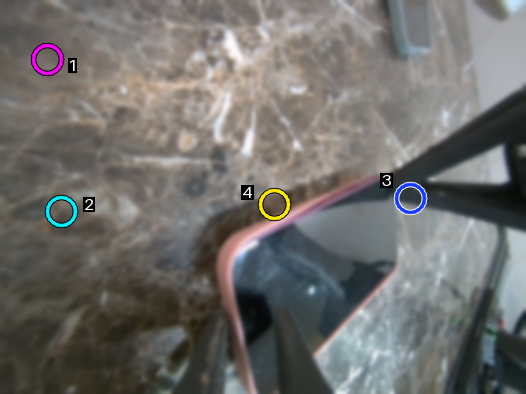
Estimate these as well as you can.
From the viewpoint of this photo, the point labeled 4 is 12.0 centimetres away.
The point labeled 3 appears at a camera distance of 15.9 centimetres.
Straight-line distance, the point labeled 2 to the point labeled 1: 4.6 centimetres.
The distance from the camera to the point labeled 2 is 6.7 centimetres.
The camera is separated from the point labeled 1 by 6.7 centimetres.
